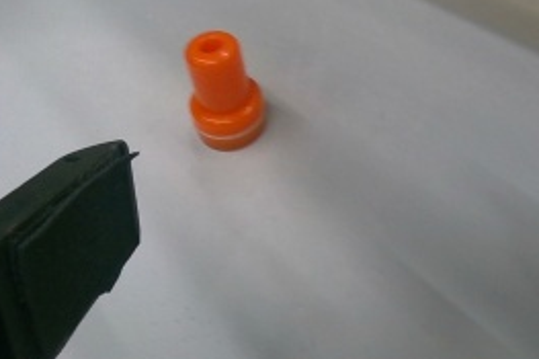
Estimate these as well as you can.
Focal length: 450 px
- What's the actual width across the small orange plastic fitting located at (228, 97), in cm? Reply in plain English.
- The real width of the small orange plastic fitting located at (228, 97) is roughly 2.3 centimeters.
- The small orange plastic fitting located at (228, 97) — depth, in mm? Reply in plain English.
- The small orange plastic fitting located at (228, 97) sits 146 millimeters from the camera.
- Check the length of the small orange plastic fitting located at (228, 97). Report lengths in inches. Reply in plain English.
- End to end, the small orange plastic fitting located at (228, 97) spans about 1.6 inches.
